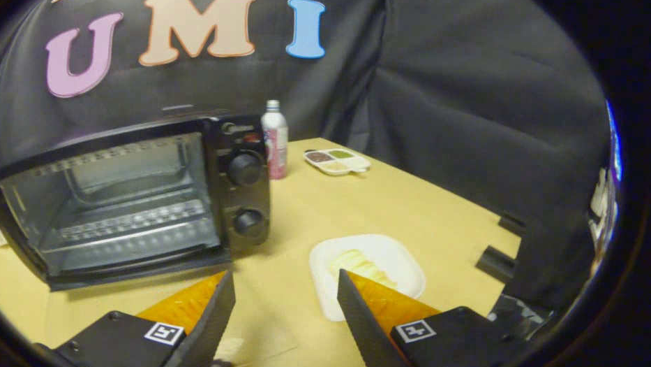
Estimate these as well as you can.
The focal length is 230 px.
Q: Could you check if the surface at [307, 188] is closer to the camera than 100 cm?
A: yes
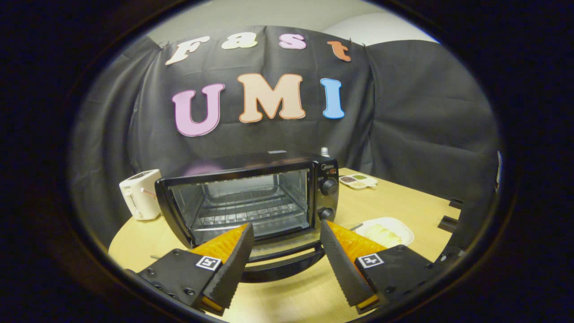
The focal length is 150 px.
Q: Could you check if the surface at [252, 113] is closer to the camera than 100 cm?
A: yes
